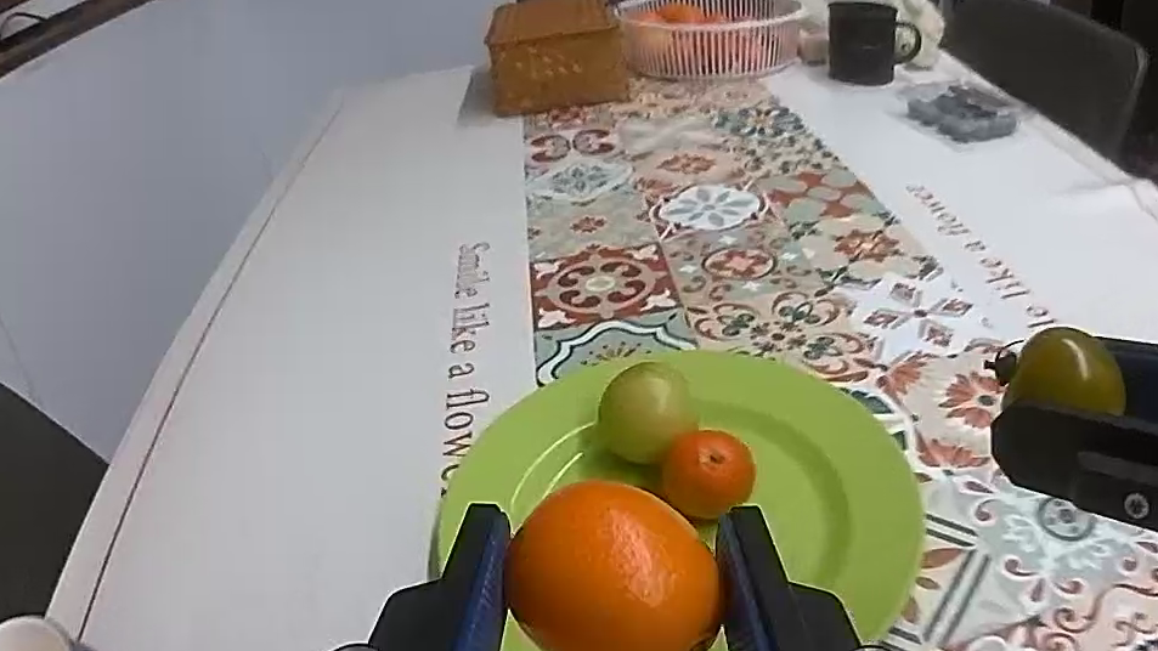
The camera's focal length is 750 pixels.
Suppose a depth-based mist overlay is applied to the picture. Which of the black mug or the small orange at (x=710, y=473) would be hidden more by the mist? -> the black mug
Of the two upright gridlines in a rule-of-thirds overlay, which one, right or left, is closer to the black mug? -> right
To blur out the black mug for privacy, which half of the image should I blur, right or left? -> right
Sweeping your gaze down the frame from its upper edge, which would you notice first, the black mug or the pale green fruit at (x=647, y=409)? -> the black mug
